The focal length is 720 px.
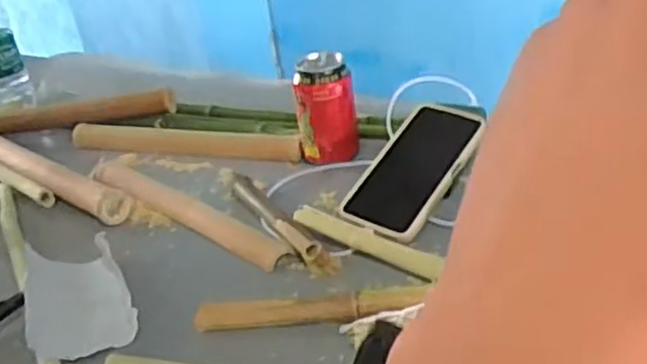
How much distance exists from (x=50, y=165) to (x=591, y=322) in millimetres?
764

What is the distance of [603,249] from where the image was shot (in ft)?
0.416

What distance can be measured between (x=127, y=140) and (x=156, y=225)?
18.9cm

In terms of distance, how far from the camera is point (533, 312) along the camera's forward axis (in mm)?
134

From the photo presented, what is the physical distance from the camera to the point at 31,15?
206.6 centimetres

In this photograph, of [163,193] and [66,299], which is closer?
[66,299]

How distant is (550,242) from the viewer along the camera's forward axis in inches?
5.27

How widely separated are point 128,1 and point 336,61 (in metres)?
0.884

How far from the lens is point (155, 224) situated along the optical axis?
2.427 ft

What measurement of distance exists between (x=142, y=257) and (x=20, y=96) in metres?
0.491

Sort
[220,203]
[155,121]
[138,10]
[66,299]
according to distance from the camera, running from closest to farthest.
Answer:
1. [66,299]
2. [220,203]
3. [155,121]
4. [138,10]

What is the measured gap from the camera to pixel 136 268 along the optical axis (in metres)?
0.642

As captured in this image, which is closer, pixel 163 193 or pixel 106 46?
pixel 163 193

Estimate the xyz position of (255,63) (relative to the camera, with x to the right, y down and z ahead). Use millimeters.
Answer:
(-149, -263, 1611)

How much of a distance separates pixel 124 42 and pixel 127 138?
75.4 centimetres

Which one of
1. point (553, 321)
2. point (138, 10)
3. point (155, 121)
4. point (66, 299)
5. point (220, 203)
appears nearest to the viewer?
point (553, 321)

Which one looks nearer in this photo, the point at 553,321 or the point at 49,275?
the point at 553,321

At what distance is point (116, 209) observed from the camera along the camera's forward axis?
2.441 feet

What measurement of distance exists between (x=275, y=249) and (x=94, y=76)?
1.981ft

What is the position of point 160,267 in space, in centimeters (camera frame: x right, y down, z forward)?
(-14.6, 7.8, 65.1)

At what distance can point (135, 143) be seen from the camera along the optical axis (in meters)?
0.891

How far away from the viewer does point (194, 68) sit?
59.69 inches

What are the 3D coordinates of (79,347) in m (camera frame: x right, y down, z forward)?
(-0.193, 0.131, 0.572)
